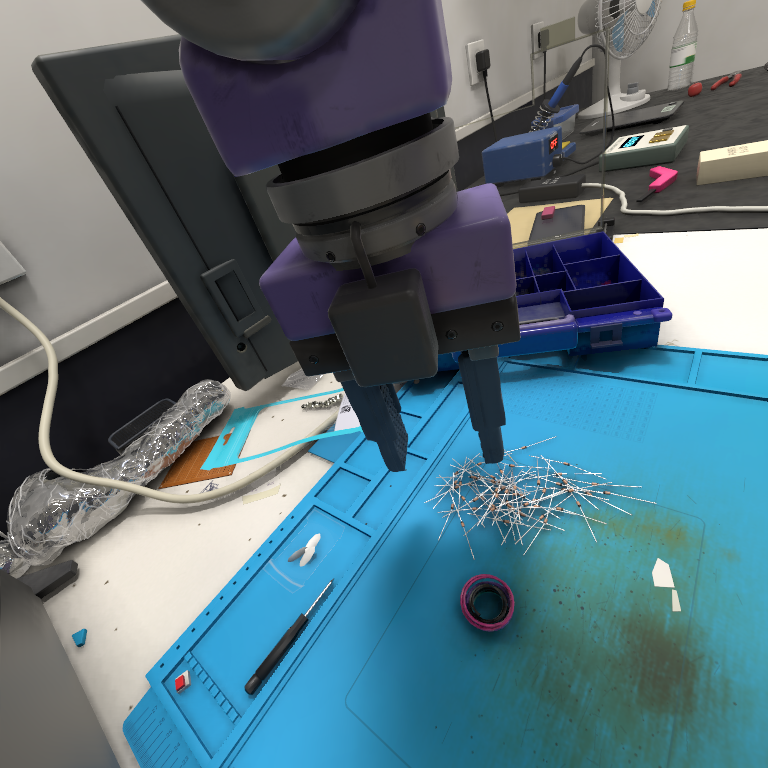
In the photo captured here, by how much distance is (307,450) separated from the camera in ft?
1.26

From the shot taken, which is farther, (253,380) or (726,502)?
(253,380)

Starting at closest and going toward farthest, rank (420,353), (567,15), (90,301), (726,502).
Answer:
(420,353) → (726,502) → (90,301) → (567,15)

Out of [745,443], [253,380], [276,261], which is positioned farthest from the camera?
[253,380]

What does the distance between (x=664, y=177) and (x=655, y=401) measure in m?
0.56

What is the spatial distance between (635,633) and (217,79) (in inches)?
11.35

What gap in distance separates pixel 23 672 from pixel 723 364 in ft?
1.71

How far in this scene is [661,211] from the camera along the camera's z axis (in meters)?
0.57

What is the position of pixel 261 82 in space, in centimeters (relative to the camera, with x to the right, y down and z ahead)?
(-3.4, -8.3, 10.7)

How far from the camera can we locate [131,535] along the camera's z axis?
36.2 centimetres

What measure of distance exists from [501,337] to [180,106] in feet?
1.16

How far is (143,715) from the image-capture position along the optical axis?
233mm

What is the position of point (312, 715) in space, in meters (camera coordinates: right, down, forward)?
(-0.039, 0.179, 0.210)

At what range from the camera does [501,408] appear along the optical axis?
190mm

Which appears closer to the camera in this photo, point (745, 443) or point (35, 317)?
point (745, 443)

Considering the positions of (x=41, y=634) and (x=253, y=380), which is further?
(x=253, y=380)

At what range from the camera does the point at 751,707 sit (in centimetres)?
16.7

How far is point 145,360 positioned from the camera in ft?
1.79

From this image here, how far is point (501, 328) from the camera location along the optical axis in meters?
0.15

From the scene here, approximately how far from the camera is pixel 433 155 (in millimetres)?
119

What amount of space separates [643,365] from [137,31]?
683 millimetres

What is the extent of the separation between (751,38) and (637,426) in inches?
73.11

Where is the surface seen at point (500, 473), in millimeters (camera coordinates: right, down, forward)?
(89, 68, 297)
